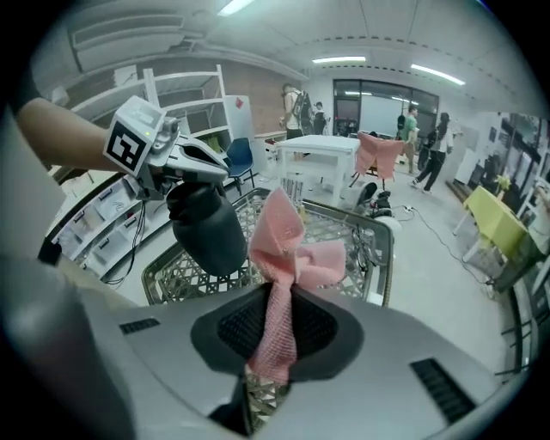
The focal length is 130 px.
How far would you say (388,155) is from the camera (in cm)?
126.2

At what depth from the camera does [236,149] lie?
169.1 cm

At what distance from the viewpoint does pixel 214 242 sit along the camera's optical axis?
0.731 ft

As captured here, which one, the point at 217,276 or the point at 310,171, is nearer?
the point at 217,276

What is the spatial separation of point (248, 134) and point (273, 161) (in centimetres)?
103.5

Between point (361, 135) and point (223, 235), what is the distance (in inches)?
75.94

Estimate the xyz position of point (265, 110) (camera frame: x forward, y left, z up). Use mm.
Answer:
(2730, 336, 2830)

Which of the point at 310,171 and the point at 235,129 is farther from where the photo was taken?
the point at 235,129

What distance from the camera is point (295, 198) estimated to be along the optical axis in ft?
1.306

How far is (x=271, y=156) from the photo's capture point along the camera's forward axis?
285.6 cm

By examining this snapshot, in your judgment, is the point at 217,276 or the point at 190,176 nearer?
the point at 190,176

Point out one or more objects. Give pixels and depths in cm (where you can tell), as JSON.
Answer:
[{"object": "dark kettle", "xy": [206, 227], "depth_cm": 20.5}, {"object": "pink cloth", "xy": [284, 248]}]

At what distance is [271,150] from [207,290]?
2.985m

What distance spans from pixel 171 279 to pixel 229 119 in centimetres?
222.3

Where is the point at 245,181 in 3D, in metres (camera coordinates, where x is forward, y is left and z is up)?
(2.413, 0.636, 0.756)

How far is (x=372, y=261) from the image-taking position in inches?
11.49

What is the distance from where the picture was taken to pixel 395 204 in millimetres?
1480

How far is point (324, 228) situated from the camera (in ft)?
1.368
